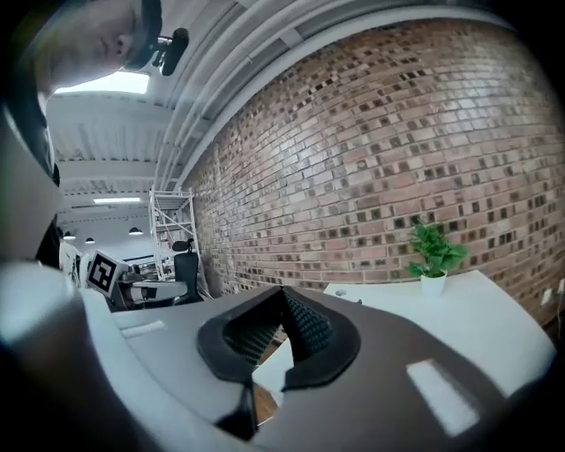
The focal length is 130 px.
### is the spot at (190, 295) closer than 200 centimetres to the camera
Yes.

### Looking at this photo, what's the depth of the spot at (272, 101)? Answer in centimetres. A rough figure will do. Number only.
83

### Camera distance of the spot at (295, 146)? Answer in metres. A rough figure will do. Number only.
0.77

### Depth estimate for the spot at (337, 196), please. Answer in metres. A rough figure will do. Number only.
0.65

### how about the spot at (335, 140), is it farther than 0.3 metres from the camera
Yes.

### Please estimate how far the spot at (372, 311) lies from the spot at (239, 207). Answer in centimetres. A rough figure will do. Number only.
118

